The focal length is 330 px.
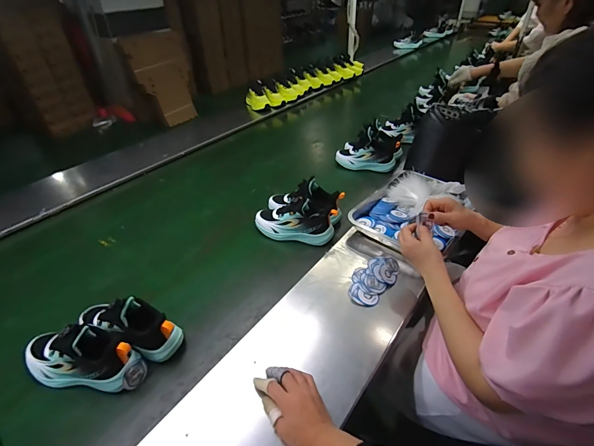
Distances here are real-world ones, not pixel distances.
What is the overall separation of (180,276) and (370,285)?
44.5 centimetres

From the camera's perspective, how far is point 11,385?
58.4 centimetres

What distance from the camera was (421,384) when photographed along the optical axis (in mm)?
641

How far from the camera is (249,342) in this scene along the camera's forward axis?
62.5cm

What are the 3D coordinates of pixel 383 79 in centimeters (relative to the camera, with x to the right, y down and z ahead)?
(55.7, -92.2, 210.2)

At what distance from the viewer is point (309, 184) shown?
34.37 inches

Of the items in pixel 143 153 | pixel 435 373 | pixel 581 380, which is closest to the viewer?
pixel 581 380

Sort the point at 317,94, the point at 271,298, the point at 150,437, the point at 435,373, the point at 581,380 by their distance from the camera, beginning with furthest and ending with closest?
the point at 317,94 > the point at 271,298 > the point at 435,373 > the point at 150,437 > the point at 581,380

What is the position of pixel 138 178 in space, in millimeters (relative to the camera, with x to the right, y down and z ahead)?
(-555, -156, 1145)

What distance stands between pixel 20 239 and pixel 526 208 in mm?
1239

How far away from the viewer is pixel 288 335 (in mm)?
639

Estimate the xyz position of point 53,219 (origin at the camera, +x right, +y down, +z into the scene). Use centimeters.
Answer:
(-72.4, -1.1, 97.3)

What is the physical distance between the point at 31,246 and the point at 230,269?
0.563 meters

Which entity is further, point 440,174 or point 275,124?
point 275,124

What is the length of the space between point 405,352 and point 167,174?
3.084ft

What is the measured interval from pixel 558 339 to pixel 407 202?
546 mm

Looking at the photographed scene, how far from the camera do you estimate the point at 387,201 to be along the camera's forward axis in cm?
90.8

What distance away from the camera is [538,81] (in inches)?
16.87

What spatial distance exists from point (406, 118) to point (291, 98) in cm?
61.1

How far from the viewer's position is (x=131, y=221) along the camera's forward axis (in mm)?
956

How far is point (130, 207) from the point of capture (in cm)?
100.8

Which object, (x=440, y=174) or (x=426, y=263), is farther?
(x=440, y=174)

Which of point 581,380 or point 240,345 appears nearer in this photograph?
point 581,380
